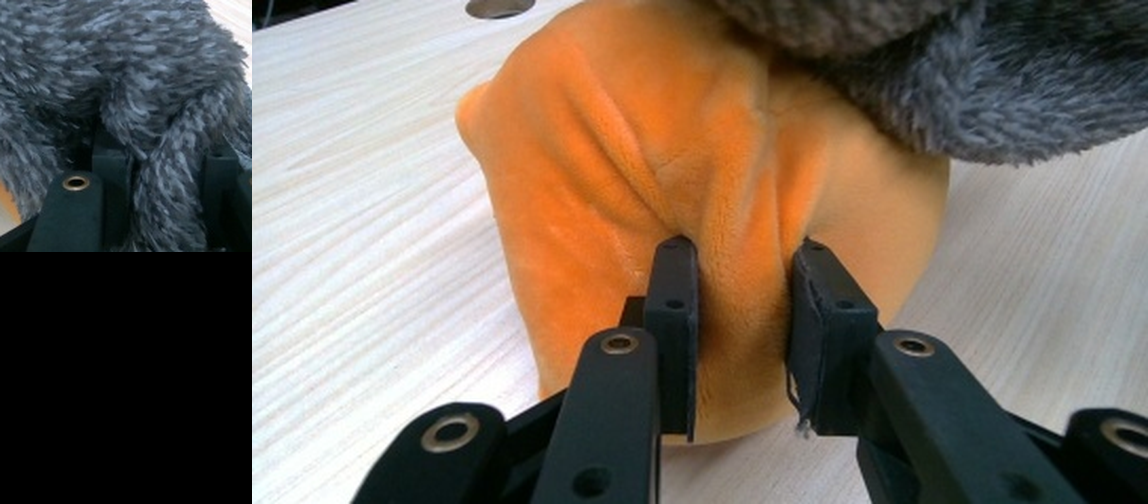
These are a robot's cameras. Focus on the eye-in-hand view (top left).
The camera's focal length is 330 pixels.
The surface at (80, 55) sits 3in from the camera.
The grey fuzzy cloth located at (92, 42) appears at a camera distance of 3in.
Relative to the camera, the surface at (216, 181) sits at a depth of 3in.
The estimated depth of the surface at (14, 159) from the camera is 3in.
